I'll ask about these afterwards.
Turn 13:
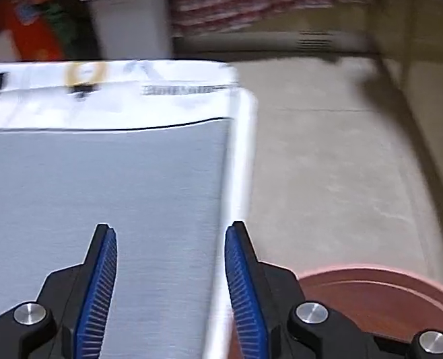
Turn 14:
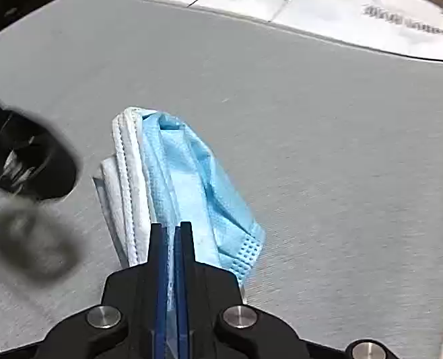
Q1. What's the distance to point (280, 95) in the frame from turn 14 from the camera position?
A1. About 0.326 metres.

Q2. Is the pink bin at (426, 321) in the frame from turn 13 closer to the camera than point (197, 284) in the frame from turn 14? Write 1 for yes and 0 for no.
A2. 0

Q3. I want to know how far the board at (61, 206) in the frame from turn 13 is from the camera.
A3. About 0.370 metres.

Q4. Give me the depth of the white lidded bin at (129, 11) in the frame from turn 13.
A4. About 0.988 metres.

